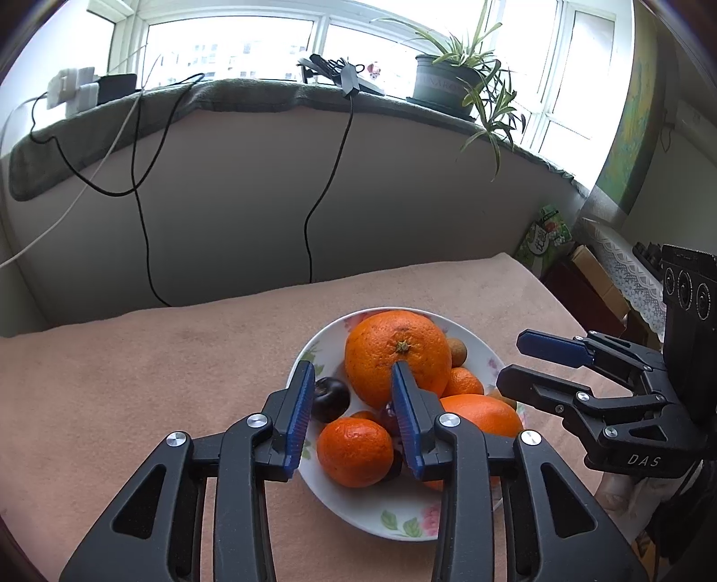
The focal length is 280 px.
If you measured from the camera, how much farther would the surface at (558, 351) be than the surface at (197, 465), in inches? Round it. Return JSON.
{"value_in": 3}

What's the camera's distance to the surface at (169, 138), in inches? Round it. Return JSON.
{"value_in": 9}

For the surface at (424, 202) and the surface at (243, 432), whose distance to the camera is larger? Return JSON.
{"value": "surface at (424, 202)"}

